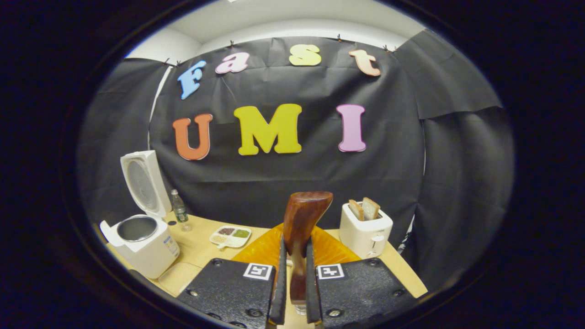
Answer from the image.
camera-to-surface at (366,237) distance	326 millimeters.
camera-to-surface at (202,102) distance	701 millimeters.
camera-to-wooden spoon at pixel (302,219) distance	94 millimeters.
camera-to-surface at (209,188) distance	797 millimeters.
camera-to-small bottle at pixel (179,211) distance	473 millimeters.
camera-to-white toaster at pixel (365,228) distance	332 millimeters.
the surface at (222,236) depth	496 millimeters.
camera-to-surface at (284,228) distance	105 millimeters.
